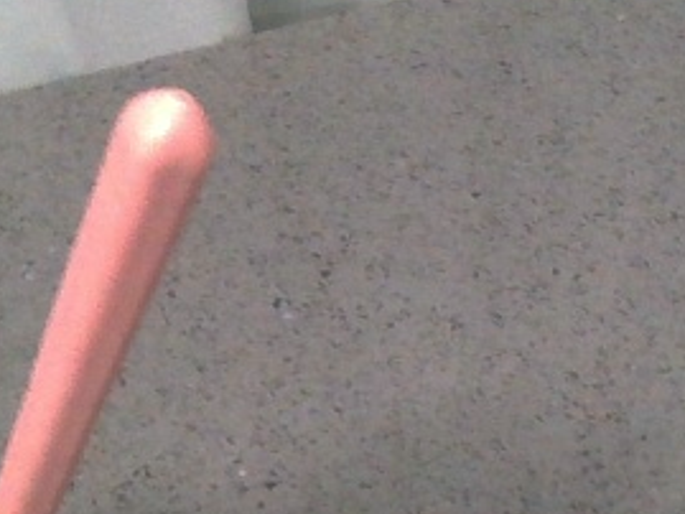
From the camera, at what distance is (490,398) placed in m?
0.303

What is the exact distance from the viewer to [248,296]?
0.333 m

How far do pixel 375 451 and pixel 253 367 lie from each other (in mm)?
49

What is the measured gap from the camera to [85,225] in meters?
0.090

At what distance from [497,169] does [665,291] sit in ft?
0.247

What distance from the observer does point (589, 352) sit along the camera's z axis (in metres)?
0.311

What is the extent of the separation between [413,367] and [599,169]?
106 millimetres

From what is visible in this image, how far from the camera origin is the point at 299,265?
0.340 m

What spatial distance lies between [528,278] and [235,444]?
10.9cm

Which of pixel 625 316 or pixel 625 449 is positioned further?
pixel 625 316

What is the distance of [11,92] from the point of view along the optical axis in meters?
0.401

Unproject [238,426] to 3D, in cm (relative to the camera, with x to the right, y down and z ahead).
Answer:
(-3.1, 5.1, 30.3)

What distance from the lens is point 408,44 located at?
1.334 feet

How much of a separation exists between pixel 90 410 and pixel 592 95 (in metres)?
0.313

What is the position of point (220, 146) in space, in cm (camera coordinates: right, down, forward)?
(-4.4, -4.0, 37.7)

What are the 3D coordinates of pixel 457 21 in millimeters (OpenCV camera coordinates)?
(46, -94, 414)

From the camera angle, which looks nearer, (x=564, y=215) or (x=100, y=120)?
(x=564, y=215)

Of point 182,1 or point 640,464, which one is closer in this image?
point 640,464

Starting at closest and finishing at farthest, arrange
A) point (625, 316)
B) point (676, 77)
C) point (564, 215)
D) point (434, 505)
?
1. point (434, 505)
2. point (625, 316)
3. point (564, 215)
4. point (676, 77)

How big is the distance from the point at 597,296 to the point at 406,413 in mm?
75

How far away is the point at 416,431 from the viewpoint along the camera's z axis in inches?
11.72

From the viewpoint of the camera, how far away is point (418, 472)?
0.948 feet

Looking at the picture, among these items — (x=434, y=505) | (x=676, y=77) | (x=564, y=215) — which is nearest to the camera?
(x=434, y=505)
